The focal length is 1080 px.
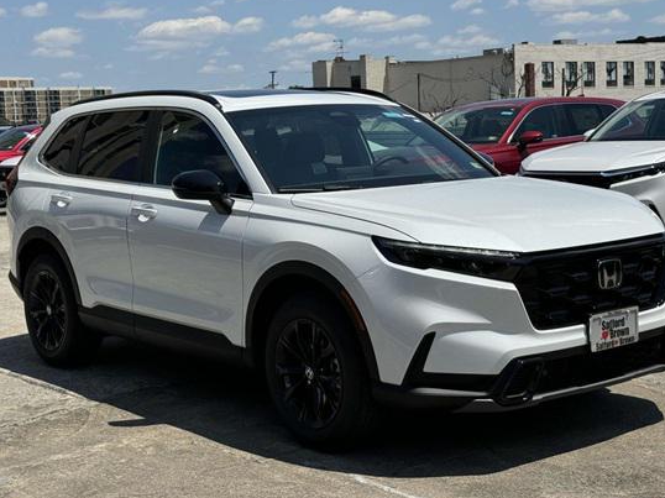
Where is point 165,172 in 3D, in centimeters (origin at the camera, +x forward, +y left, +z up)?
(654, 101, 46)

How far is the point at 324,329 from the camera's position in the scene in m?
5.19

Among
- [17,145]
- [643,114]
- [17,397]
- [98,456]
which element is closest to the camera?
[98,456]

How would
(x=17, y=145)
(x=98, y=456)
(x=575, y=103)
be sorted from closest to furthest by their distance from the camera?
(x=98, y=456) < (x=575, y=103) < (x=17, y=145)

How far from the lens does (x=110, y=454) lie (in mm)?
5596

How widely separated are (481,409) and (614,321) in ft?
2.64

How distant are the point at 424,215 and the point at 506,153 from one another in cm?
866

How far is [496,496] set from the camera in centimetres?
467

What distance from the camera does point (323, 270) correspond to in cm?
519

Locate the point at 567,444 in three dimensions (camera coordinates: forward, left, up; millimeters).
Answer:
(5345, -1164, -966)

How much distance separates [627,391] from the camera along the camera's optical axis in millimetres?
6290

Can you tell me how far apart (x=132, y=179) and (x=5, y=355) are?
2225 mm

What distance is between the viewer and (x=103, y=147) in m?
7.24

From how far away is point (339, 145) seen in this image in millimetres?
6203

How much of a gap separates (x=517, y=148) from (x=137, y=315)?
7.96 m

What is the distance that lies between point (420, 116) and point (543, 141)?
7.25 meters

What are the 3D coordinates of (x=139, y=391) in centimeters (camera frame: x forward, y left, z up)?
(689, 122, -90)

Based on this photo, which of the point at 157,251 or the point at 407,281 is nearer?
the point at 407,281

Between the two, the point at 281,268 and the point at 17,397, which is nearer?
the point at 281,268

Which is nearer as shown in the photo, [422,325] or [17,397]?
[422,325]

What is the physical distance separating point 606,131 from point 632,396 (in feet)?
21.4

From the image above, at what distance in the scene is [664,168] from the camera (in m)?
10.5

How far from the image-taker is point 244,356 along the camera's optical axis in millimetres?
5774
